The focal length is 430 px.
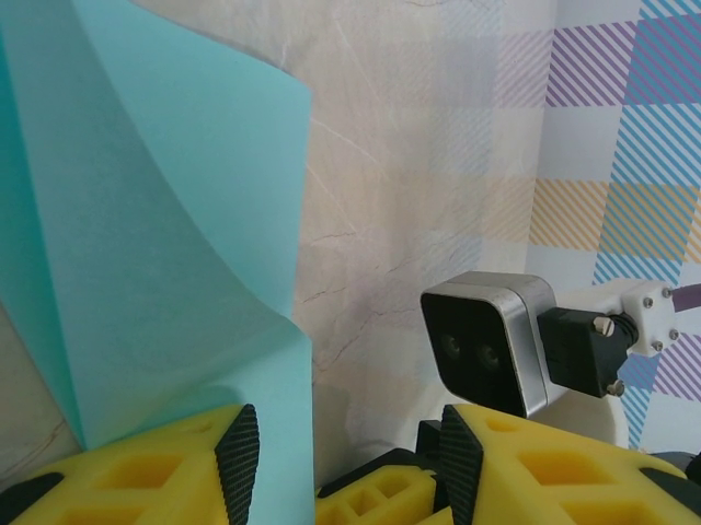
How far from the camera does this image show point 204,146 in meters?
0.081

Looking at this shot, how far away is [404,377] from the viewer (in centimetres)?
20.6

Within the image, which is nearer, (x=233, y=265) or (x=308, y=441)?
(x=233, y=265)

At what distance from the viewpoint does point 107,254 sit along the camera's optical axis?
69mm

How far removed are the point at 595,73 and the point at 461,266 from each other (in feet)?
1.260

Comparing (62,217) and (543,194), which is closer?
(62,217)

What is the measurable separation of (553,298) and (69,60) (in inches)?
5.09

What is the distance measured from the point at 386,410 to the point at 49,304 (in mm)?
155

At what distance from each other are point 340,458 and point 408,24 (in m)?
0.160

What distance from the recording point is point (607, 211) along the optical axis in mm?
522

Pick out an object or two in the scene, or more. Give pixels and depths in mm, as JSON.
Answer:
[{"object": "folded paper", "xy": [165, 242], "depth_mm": 77}]

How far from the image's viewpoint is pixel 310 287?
12.4 cm

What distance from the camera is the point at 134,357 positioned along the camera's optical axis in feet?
0.246

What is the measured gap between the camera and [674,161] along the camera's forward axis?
1.570 feet

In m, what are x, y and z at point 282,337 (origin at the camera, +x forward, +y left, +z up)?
(0.109, 0.016, -0.019)

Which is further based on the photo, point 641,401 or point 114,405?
point 641,401

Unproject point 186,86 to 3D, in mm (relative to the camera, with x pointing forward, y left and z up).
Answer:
(77, 28, 32)

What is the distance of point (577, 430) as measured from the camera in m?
0.133
